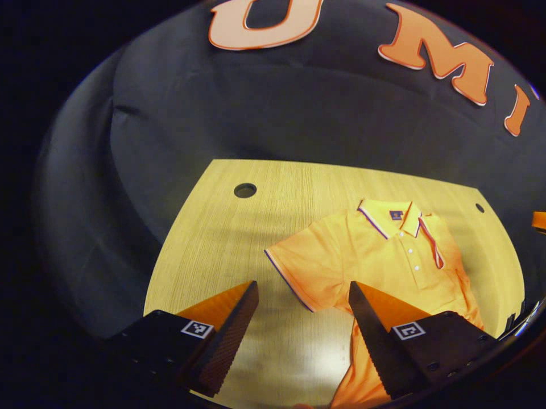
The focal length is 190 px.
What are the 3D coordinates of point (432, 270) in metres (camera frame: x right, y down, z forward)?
(0.325, 0.161, 0.246)

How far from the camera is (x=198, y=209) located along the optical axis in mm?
401

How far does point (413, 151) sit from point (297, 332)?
1.928ft

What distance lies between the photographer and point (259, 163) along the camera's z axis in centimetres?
53.8

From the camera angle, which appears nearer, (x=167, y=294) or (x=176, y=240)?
(x=167, y=294)

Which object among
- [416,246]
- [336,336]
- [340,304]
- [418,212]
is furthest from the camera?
[418,212]

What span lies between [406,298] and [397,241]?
5.77 inches

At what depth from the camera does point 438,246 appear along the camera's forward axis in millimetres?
278

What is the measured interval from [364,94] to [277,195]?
359mm

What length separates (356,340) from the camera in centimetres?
18.4

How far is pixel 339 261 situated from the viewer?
299 millimetres

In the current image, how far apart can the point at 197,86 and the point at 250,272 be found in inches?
20.36

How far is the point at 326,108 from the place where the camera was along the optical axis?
0.373 metres

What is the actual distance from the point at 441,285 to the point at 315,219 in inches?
13.09

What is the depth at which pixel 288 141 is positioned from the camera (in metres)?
0.473

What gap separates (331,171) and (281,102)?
0.272 metres

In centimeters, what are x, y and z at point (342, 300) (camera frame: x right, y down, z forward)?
(10.5, 17.8, 24.2)

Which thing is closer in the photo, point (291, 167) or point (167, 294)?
point (167, 294)

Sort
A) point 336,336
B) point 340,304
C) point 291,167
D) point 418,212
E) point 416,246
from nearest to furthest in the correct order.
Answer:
point 336,336, point 340,304, point 416,246, point 418,212, point 291,167

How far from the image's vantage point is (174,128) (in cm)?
43.0

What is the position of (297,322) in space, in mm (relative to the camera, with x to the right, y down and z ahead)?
(28, 207, 223)

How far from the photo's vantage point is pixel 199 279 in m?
0.279

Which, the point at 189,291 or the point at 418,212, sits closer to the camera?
the point at 189,291
